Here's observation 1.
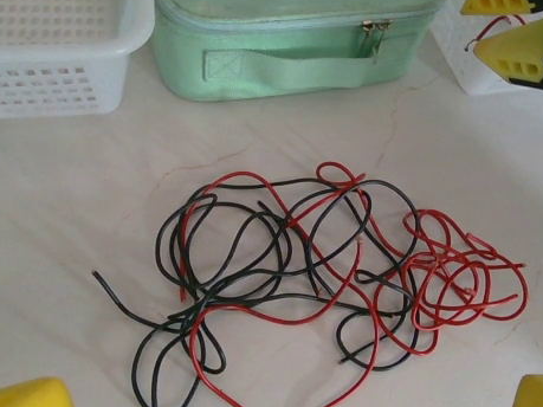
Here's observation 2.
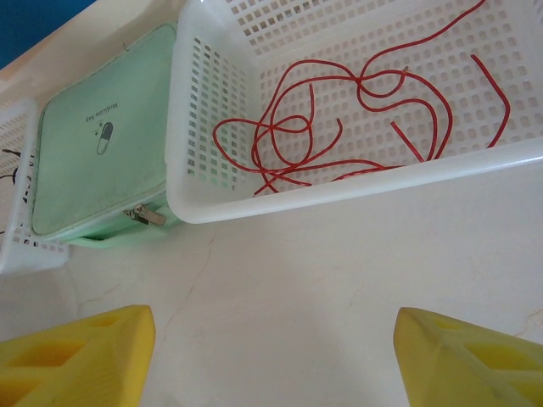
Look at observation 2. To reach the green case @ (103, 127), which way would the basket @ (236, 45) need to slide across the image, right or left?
left
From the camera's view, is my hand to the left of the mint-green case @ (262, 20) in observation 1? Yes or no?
no
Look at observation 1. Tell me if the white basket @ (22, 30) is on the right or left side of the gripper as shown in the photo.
left
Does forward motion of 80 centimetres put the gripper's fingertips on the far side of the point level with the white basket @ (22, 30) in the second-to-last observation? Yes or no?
yes
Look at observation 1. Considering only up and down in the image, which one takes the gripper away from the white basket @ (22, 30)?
down
